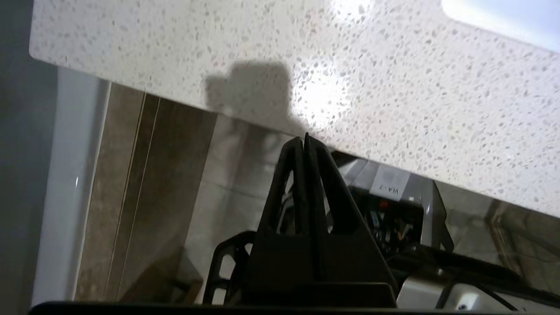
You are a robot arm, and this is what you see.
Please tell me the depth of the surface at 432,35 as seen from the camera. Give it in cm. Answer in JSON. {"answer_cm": 22.9}
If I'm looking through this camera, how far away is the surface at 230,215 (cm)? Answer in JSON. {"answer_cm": 119.5}
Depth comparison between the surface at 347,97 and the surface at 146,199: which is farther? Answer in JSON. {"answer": "surface at 146,199"}
